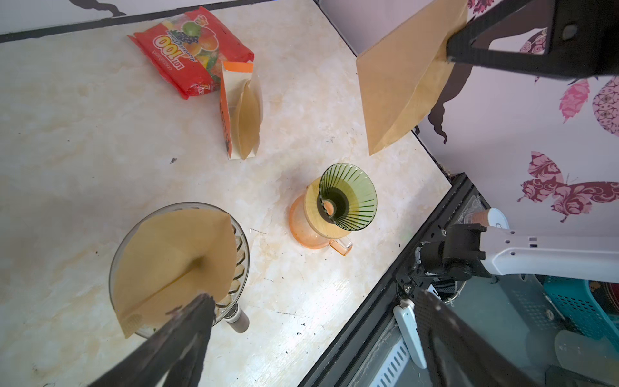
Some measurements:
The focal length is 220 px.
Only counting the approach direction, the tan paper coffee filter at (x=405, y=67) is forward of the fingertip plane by 134mm.
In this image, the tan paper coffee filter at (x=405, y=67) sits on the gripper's right.
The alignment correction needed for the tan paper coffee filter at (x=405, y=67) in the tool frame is 77mm to the right and 88mm up.
